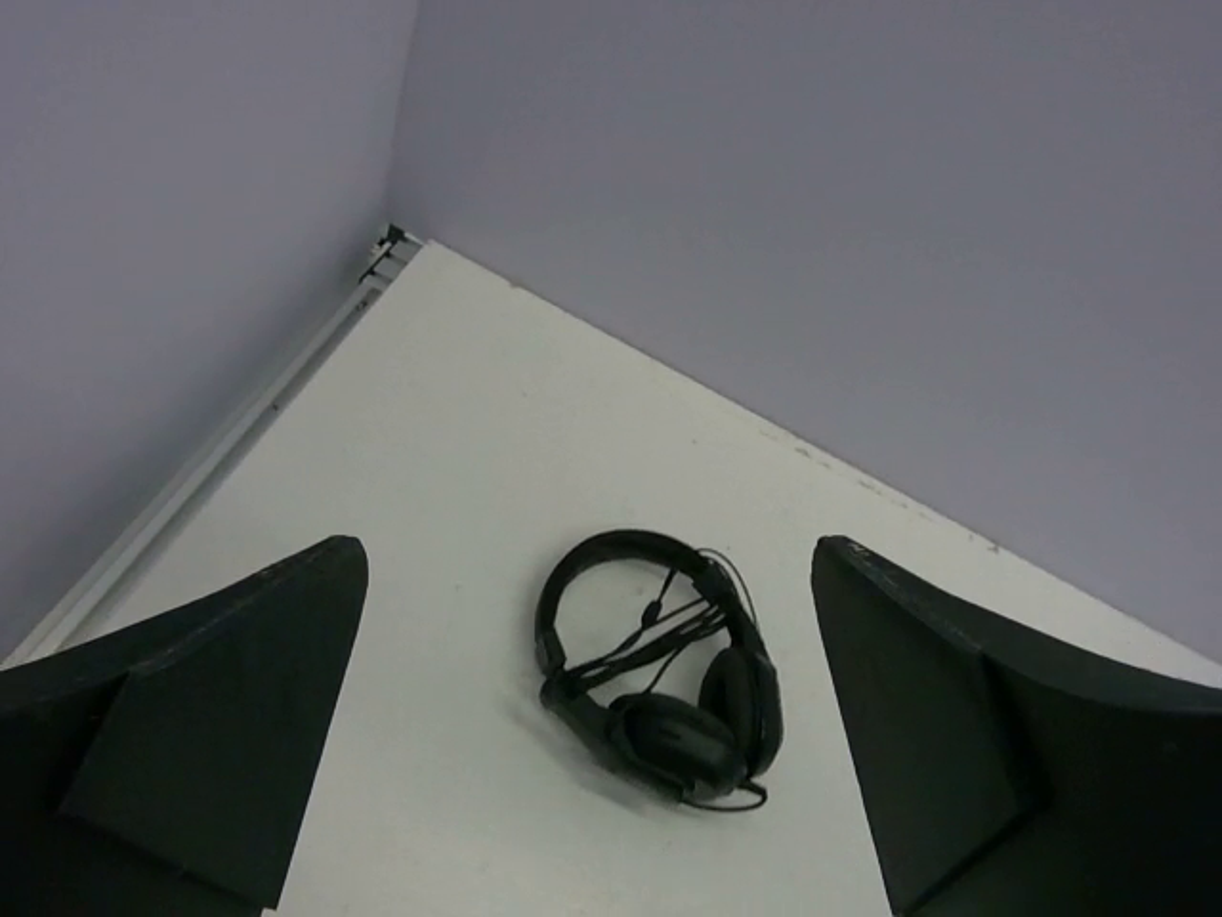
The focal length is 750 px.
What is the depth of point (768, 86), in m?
0.512
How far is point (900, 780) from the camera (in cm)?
10.6
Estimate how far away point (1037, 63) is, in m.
0.452
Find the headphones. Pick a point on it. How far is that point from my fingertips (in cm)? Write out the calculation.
Where the fingertips would meet: at (586, 551), depth: about 14.9 cm
Headphones: at (701, 753), depth: about 46.4 cm
Ahead = object depth - fingertip depth = 46.4 - 14.9 = 31.5 cm
Right of the fingertips: about 5.9 cm
Down from the fingertips: about 16.1 cm
Total distance = sqrt(ahead^2 + right^2 + down^2) = sqrt(31.5^2 + 5.9^2 + 16.1^2) = 35.9 cm
